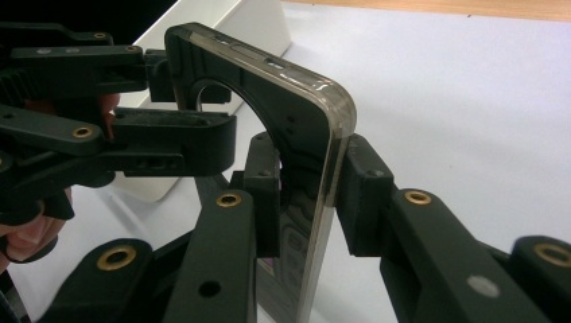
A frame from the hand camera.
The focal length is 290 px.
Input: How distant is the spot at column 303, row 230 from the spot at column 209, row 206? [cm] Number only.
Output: 4.5
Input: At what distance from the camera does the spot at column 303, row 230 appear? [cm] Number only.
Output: 10.5
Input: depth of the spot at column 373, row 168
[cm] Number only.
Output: 7.9
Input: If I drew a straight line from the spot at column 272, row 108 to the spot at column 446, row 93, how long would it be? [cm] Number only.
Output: 23.2
